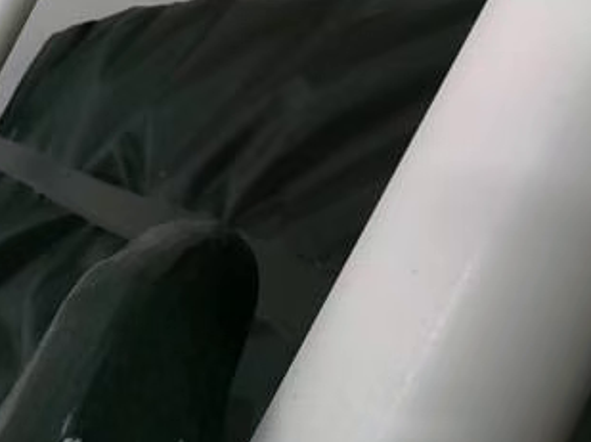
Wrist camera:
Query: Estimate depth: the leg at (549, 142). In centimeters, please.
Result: around 7.7 centimeters
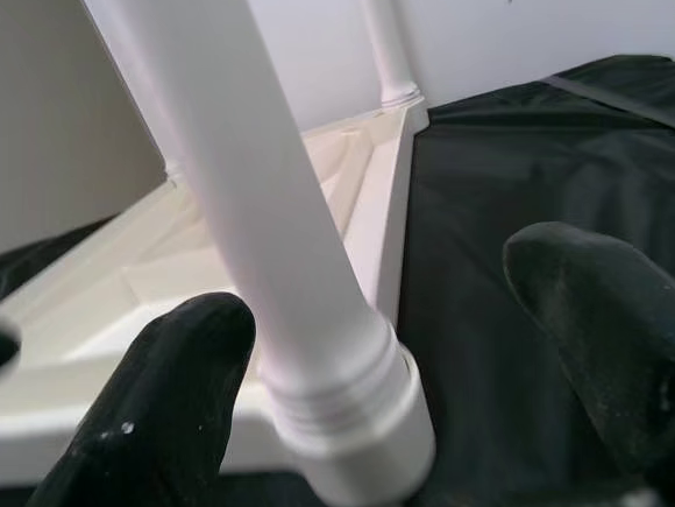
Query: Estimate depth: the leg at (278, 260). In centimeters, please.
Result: around 12.8 centimeters
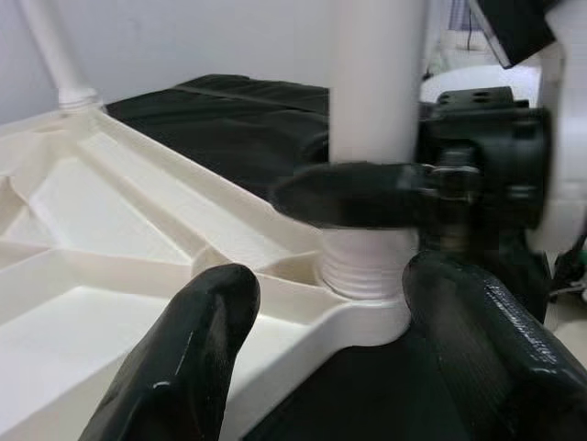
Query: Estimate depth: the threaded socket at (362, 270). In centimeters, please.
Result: around 16.8 centimeters
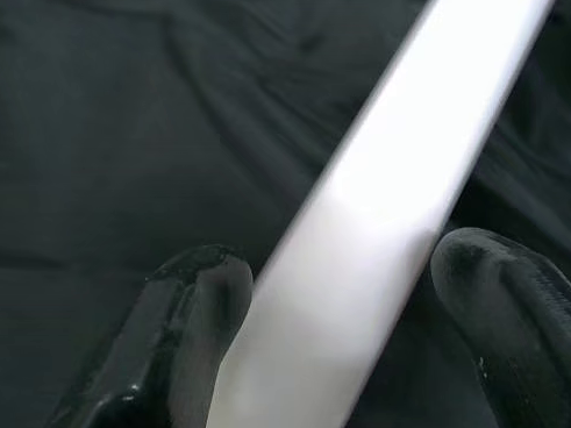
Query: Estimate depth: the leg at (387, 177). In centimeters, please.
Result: around 12.1 centimeters
